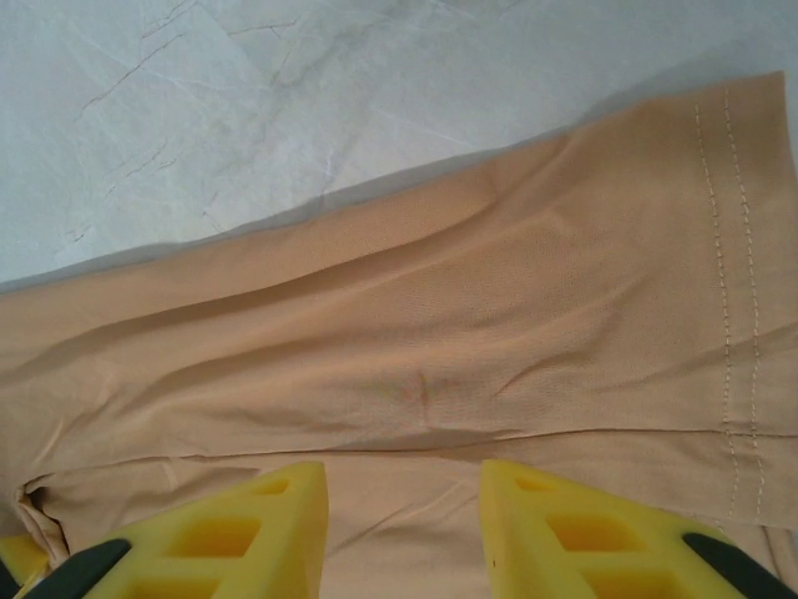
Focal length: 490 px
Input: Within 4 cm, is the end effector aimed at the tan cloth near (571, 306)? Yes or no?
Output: No
